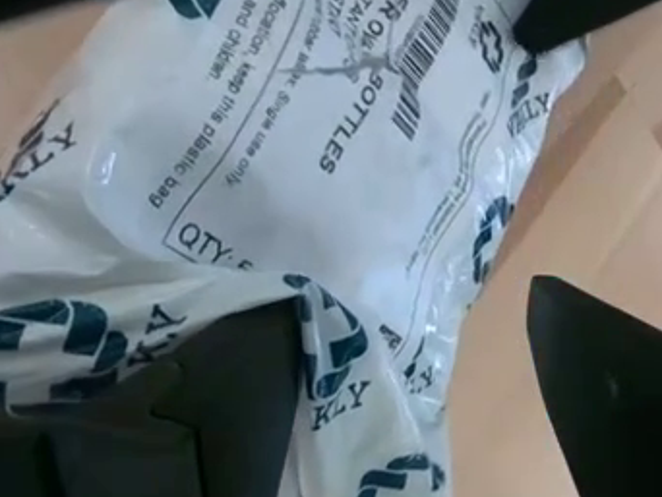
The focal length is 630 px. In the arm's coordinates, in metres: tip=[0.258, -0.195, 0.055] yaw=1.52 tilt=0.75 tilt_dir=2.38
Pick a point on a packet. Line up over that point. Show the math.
Packet: at (361, 366)
Going straight down, the gripper lands at: (379, 308)
Error right in the image ≈ -0.007 m
Error up in the image ≈ -0.010 m
Image right, in the arm's axes = (cos(yaw), sin(yaw)) = (cos(1.52), sin(1.52)) = (0.051, 0.999)
Image up, in the arm's axes = (-sin(yaw), cos(yaw)) = (-0.999, 0.051)
Move = error right * image right + error up * image up = -0.007 * (0.051, 0.999) + (-0.010) * (-0.999, 0.051) = (0.010, -0.008) m
New position = tip + move = (0.258, -0.195) + (0.010, -0.008) = (0.268, -0.203) m
Distance to move = sqrt(0.010^2 + (-0.008)^2) = 0.013 m
Lined up before moving (within 0.02 m)? 0.013 < 0.02, so yes
